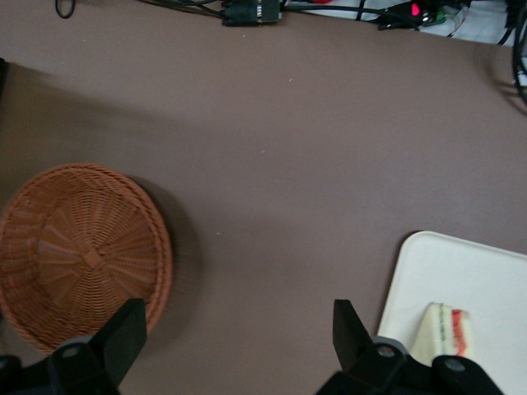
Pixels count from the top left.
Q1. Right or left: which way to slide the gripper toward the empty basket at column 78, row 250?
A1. left

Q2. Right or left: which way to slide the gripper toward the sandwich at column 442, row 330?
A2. right

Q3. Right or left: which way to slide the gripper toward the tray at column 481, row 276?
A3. right

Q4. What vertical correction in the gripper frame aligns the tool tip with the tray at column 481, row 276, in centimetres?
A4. 9.2 cm down

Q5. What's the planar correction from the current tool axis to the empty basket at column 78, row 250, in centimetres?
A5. 28.3 cm left / 8.1 cm down

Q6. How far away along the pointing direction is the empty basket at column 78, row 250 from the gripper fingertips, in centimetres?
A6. 33.3 cm

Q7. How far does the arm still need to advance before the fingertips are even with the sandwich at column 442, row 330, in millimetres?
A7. 222 mm

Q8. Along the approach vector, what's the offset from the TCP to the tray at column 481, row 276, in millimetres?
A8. 253 mm

